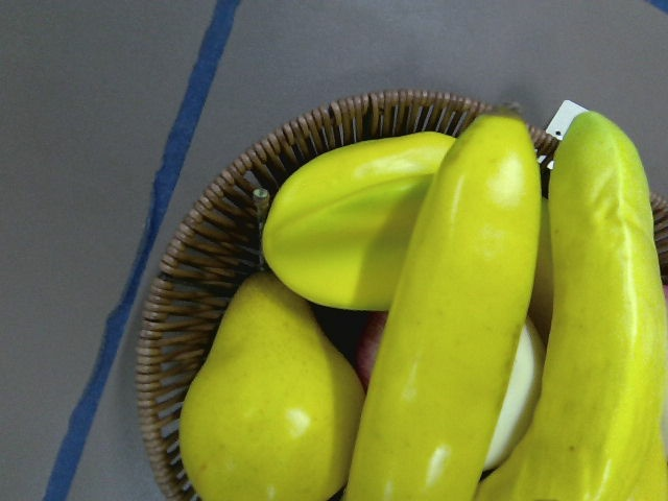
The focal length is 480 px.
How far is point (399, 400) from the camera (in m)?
0.14
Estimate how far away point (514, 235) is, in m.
0.14
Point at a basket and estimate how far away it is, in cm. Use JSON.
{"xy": [212, 253], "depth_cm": 19.9}
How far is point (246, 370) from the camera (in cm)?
16.9
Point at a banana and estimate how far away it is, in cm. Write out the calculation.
Location: (460, 303)
Opposite edges: (393, 296), (520, 331)
Size in the image = √((520 − 393)² + (331 − 296)²) = 132 px
Real size ≈ 3.9 cm
Distance = focal length × real size ÷ size in the image = 480 × 3.9 ÷ 132 = 14.2 cm
